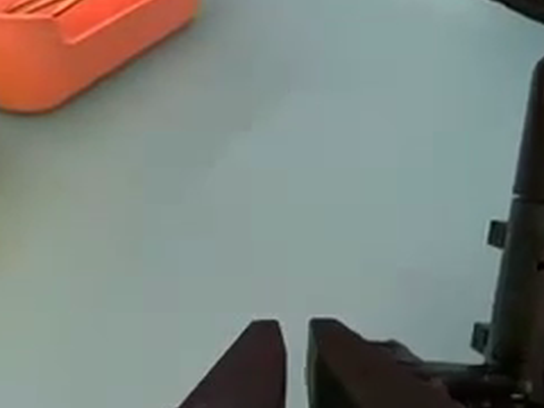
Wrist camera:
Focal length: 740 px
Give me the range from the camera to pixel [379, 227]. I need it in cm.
Approx. 41.7cm

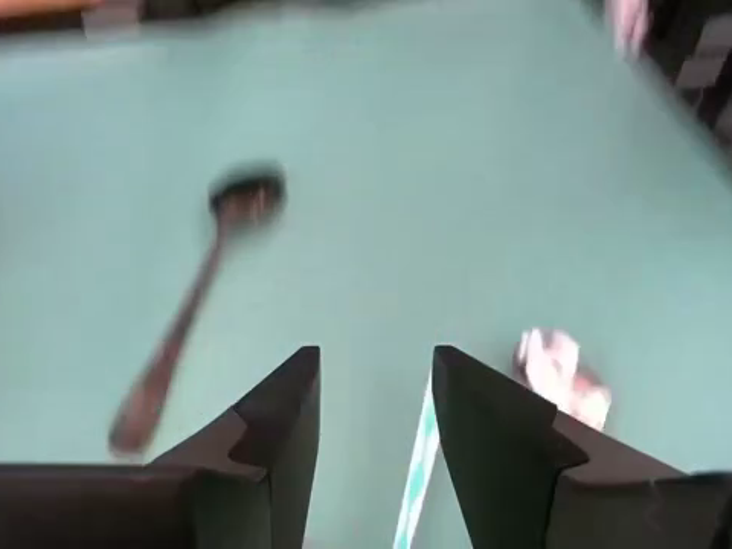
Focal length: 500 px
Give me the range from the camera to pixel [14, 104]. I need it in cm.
Approx. 39.1cm

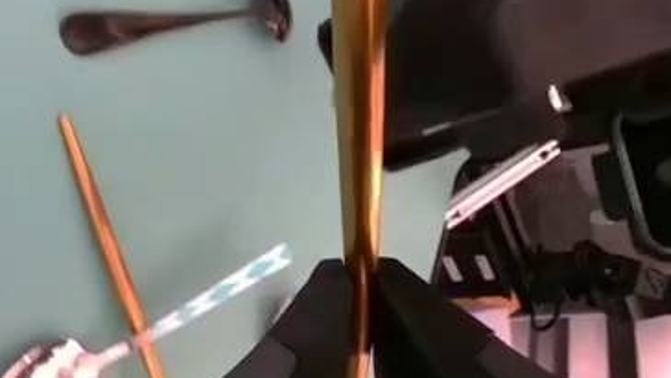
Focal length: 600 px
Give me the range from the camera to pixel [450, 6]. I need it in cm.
Approx. 11.1cm

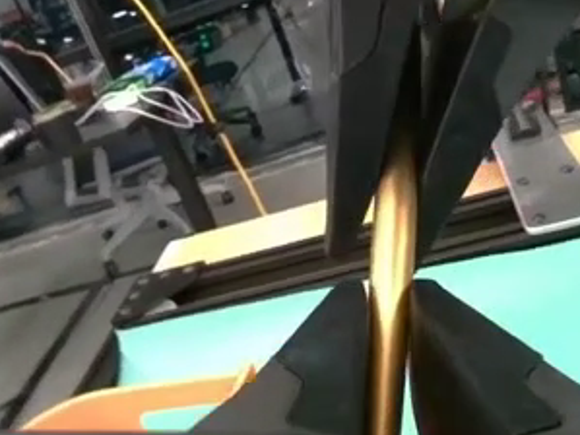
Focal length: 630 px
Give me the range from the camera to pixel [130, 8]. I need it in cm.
Approx. 314.0cm

